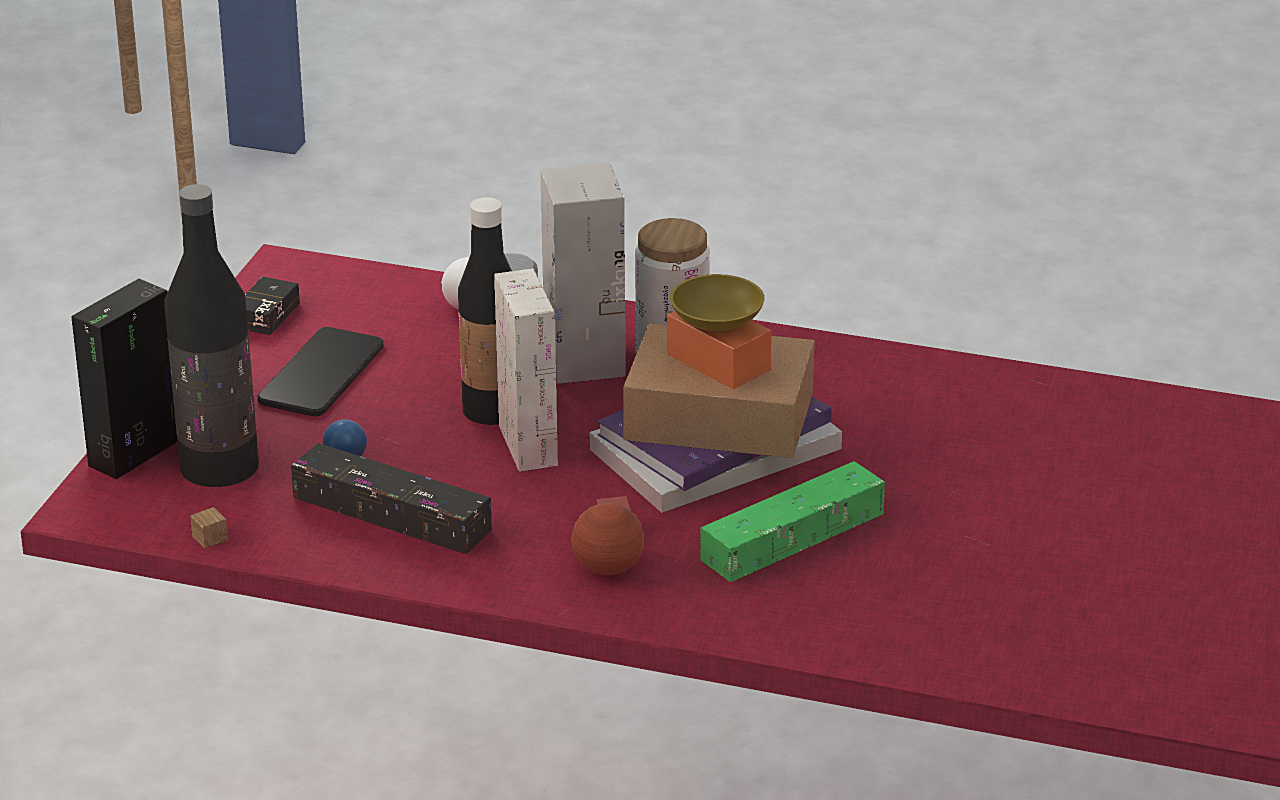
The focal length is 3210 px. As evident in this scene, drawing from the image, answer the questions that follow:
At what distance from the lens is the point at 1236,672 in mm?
2828

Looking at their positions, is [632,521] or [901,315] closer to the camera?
[632,521]

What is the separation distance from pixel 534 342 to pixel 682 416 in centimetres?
15.8

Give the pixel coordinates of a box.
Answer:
(125,378)

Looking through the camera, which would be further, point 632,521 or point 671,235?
point 671,235

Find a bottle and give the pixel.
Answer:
(209, 355)

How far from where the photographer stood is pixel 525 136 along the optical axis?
5.10 metres

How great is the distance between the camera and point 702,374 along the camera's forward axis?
306.8cm

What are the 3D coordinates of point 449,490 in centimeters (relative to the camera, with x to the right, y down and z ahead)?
(-17.9, 8.5, 301.0)

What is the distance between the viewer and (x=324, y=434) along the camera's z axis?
310.7 cm

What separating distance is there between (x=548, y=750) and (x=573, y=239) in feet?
2.74

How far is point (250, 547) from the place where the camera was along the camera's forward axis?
3.00 m

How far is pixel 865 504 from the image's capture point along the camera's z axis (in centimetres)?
301.8

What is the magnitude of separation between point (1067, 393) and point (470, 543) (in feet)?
2.12

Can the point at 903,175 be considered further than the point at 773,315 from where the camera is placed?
Yes

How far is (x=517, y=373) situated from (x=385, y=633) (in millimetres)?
992

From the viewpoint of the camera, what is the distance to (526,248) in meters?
4.79

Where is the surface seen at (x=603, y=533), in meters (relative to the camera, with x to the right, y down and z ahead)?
(-0.033, 0.121, 2.916)

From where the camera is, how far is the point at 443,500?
299.5 cm
